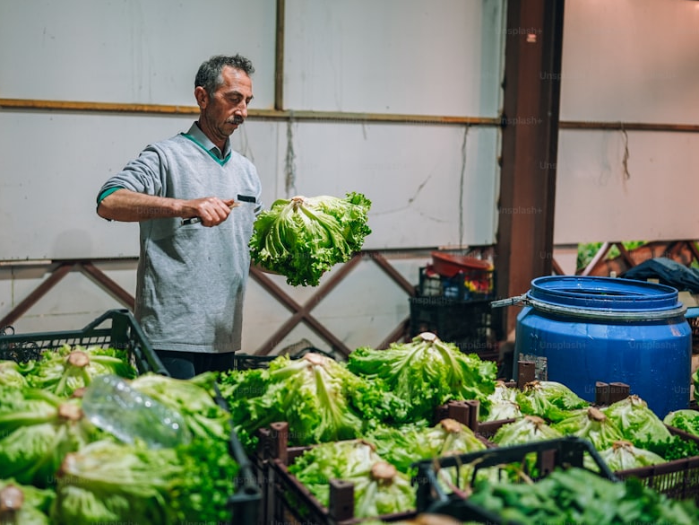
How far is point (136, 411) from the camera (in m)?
1.822
